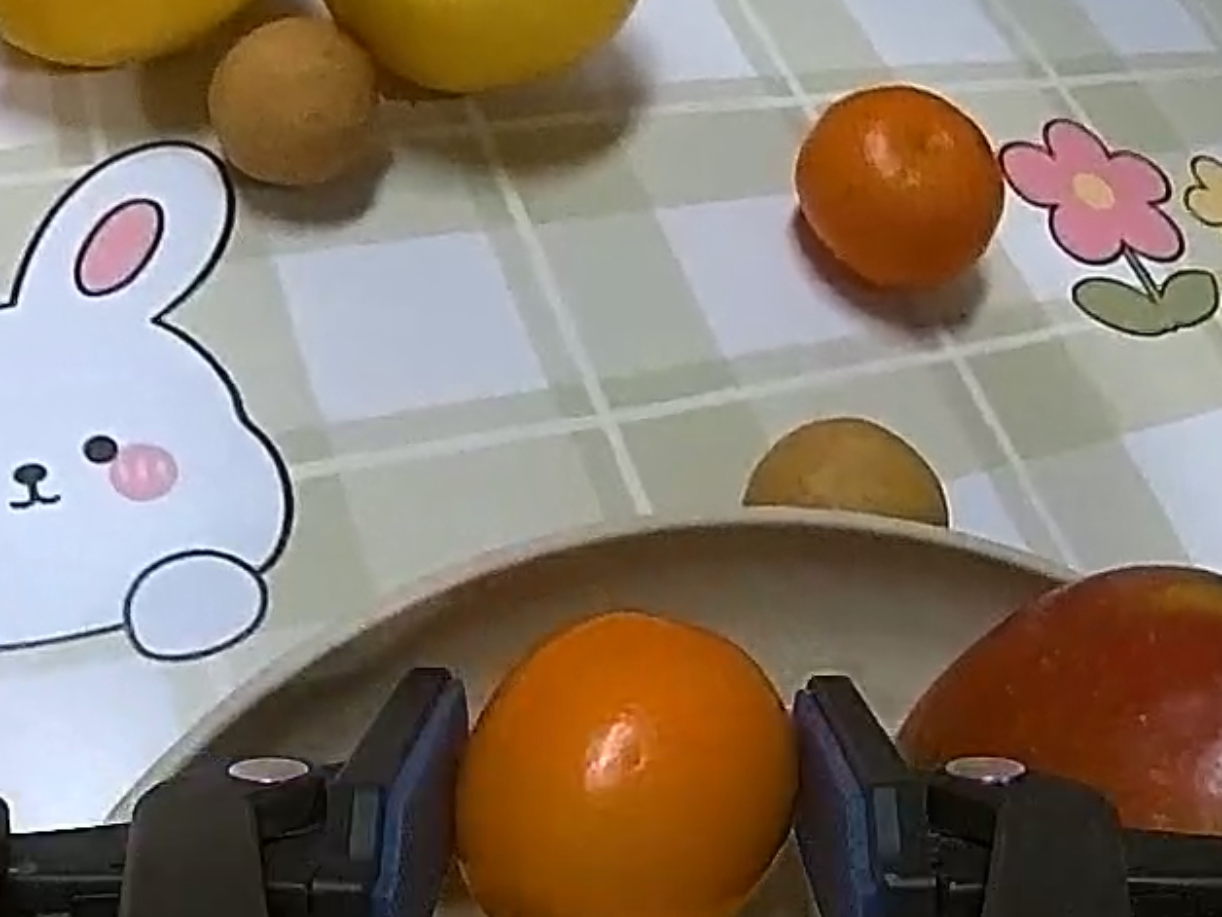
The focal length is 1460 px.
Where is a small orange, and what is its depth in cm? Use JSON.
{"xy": [631, 770], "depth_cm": 13.0}
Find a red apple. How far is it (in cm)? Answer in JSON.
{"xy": [1172, 692], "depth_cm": 14.3}
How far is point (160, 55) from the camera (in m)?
0.241
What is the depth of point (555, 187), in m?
0.247
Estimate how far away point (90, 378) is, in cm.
20.1
